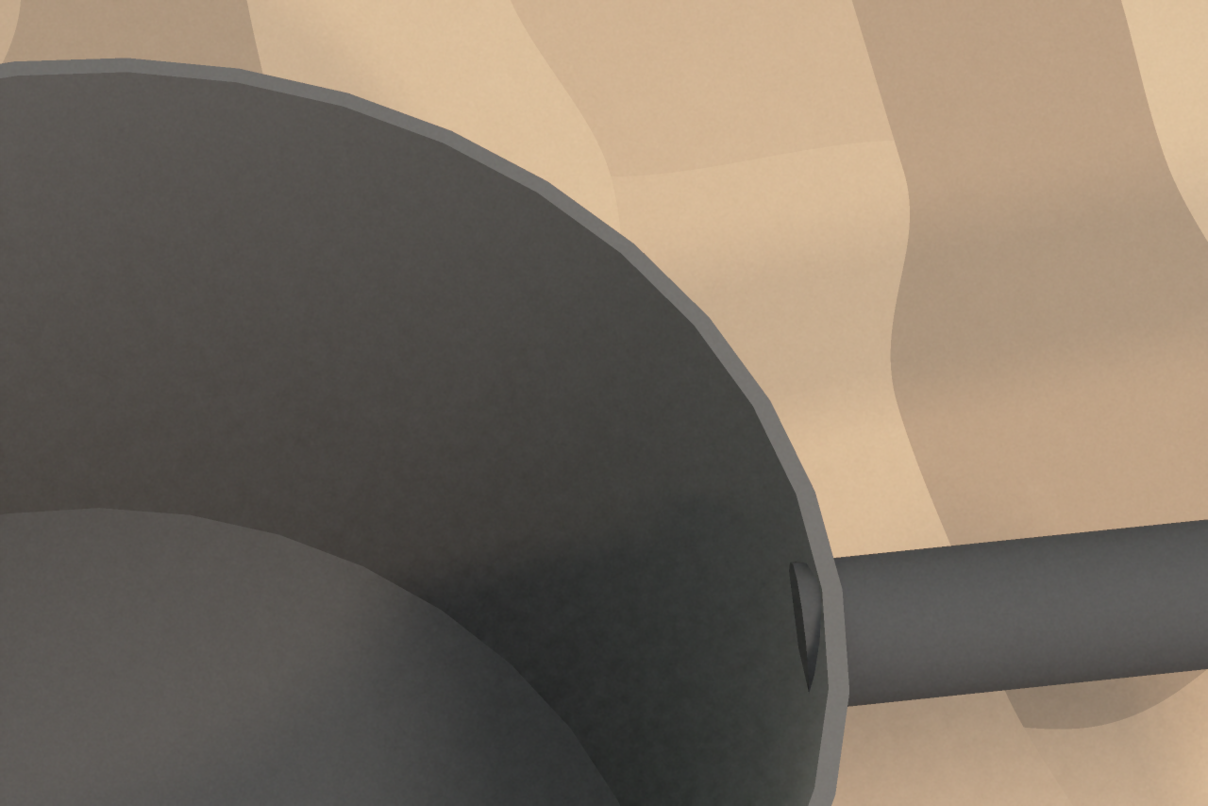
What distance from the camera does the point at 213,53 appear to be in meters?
0.699

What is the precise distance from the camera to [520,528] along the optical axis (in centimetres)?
58.9

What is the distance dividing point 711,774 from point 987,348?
0.157m

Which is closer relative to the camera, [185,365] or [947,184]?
[185,365]

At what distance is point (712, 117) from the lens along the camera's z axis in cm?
71.0

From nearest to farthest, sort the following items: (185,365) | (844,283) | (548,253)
(548,253) < (185,365) < (844,283)

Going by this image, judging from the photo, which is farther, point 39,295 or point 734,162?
point 734,162

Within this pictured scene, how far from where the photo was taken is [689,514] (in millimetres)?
544

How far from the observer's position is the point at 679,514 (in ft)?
1.794

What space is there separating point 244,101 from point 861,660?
134 mm

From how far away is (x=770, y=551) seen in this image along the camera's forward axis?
0.519m

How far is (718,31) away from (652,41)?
1.5 cm

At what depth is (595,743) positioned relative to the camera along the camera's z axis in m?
0.601

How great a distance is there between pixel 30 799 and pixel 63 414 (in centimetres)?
6.7

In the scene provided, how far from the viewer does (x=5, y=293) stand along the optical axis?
57.1cm

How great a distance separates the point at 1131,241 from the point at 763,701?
0.702 feet

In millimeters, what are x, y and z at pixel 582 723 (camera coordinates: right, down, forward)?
(-4, 56, 603)

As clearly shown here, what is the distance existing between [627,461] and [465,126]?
0.160m

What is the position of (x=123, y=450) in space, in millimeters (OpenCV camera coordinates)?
(-85, 8, 609)

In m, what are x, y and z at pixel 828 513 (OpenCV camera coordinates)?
(0.042, 0.021, 0.651)

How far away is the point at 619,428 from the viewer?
0.552 meters

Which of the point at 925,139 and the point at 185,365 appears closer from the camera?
the point at 185,365

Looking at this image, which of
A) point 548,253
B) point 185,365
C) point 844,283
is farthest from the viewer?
point 844,283
